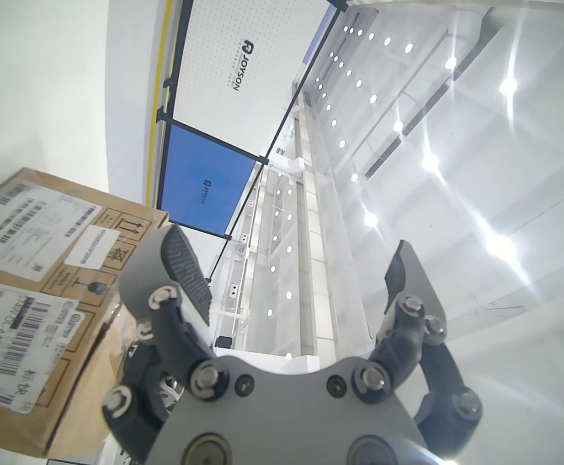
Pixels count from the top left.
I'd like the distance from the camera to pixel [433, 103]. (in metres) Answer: 7.296 metres
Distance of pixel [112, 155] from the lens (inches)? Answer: 65.2 inches
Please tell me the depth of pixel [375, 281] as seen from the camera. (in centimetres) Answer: 805.1 centimetres
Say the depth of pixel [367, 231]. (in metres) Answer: 8.942 metres
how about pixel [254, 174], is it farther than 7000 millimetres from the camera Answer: no
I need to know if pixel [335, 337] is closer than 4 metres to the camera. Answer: no
